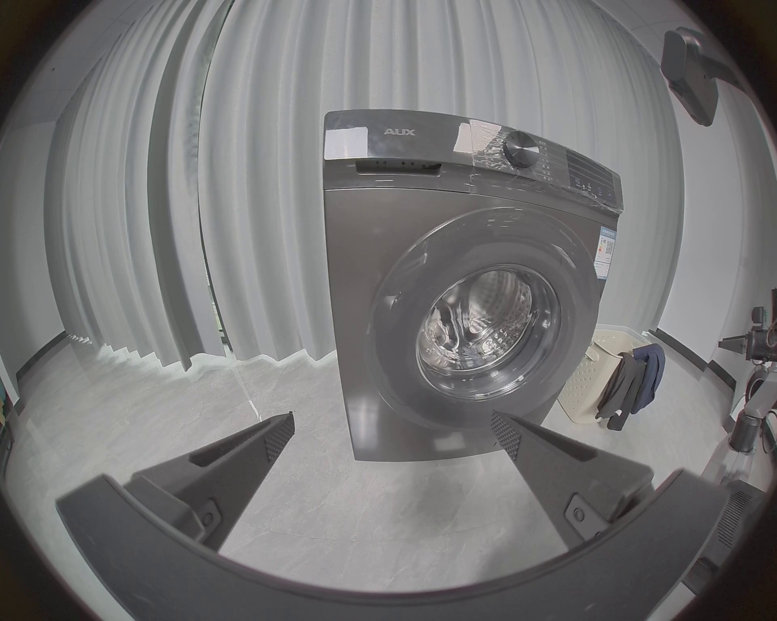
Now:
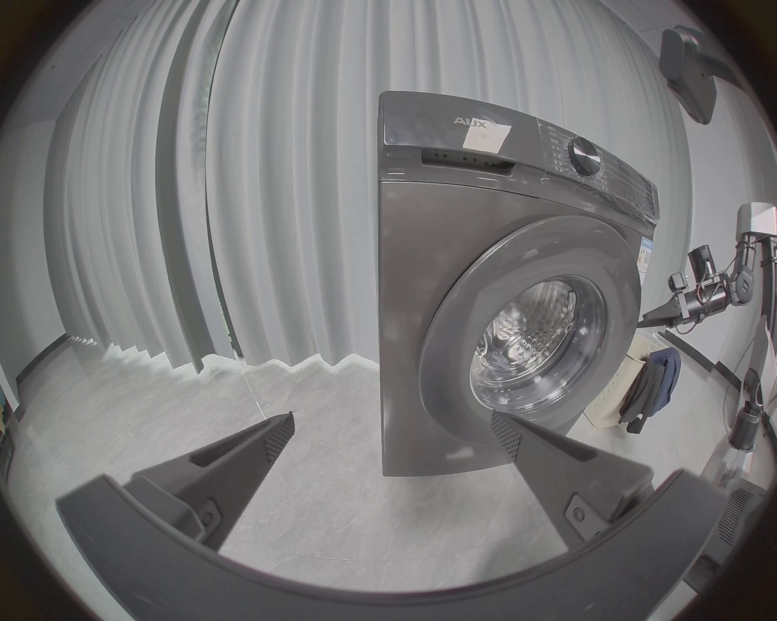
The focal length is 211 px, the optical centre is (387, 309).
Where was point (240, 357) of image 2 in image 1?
[231, 351]
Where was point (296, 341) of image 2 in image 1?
[283, 337]
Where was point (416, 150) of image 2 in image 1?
[353, 161]
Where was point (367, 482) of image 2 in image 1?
[341, 467]
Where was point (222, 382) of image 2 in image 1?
[212, 376]
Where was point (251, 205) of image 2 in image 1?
[238, 207]
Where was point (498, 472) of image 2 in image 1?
[468, 462]
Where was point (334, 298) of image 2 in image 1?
[316, 294]
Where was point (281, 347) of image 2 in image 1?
[268, 342]
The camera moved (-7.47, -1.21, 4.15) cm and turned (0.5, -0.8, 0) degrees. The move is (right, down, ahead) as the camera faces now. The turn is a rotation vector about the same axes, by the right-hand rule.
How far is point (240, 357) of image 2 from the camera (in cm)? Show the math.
In image 1: (231, 351)
Lens distortion: too large to triangulate
Estimated depth ≈ 96.8 cm
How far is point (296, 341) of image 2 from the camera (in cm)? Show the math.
In image 1: (283, 337)
Lens distortion: small
With the camera's turn undone = (283, 337) rotated by (-0.5, 0.8, 0) degrees = (287, 339)
Shift in x = 287 - 296 = -9 px, too small to triangulate
Estimated depth ≈ 92.0 cm
